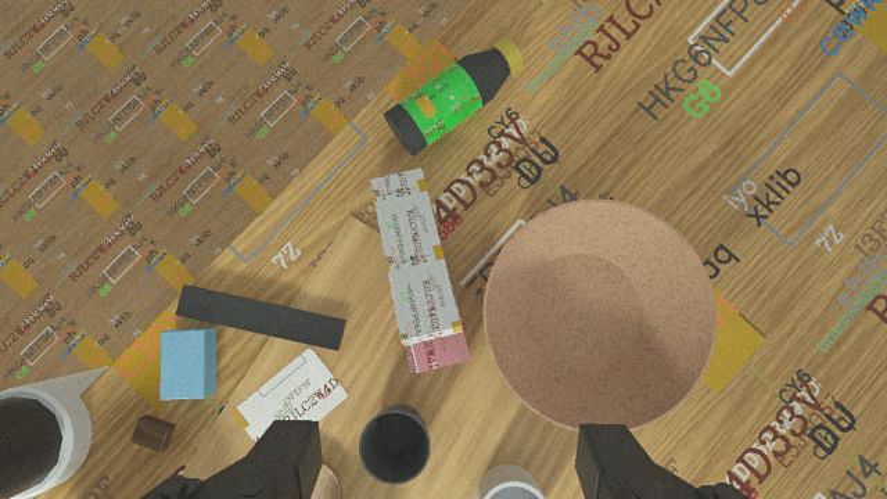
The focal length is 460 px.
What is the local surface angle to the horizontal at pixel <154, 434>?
around 1°
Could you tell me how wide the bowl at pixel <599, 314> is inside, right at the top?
around 175 mm
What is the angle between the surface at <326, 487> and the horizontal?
around 0°
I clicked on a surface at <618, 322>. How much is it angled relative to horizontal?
around 0°
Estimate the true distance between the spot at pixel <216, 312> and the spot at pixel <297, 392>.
around 98 mm
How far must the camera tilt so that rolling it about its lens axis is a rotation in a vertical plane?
around 85°
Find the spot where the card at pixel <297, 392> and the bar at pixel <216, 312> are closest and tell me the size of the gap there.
around 4 mm
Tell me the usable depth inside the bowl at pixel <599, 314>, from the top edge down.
around 46 mm
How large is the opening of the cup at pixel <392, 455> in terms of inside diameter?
around 51 mm
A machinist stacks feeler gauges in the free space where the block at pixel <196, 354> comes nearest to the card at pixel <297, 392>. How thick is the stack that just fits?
around 22 mm
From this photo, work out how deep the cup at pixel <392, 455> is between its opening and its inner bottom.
around 41 mm
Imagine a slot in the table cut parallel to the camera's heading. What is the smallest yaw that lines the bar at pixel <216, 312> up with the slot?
around 76°
